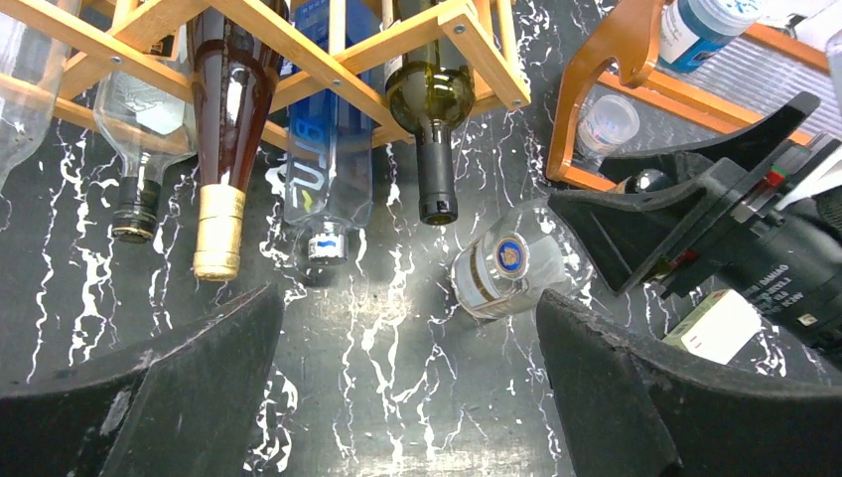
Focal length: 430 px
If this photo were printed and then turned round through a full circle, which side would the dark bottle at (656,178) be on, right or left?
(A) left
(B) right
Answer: (B) right
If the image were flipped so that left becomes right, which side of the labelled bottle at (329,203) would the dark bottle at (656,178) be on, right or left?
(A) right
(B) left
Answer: (B) left
